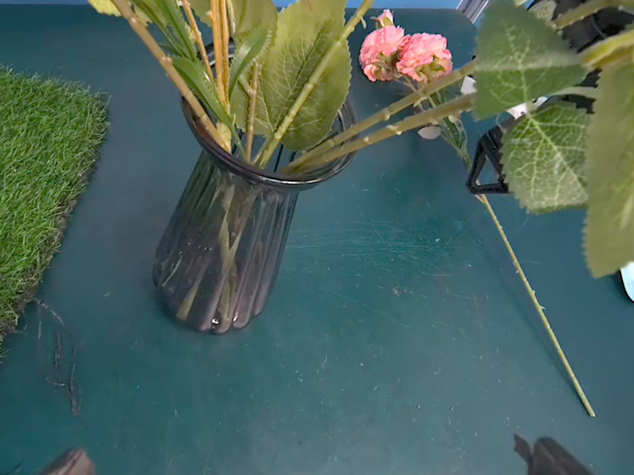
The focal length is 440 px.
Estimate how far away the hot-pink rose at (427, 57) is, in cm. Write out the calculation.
True size ≈ 6.8 cm
Opposite edges: (400, 55), (451, 59)
Apparent size = √((451 − 400)² + (59 − 55)²) = 51 px
Depth = focal length × true size ÷ apparent size = 440 × 6.8 ÷ 51 = 58.7 cm
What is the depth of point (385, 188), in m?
0.512
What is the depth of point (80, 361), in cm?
32.1
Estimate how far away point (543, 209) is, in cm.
13.9
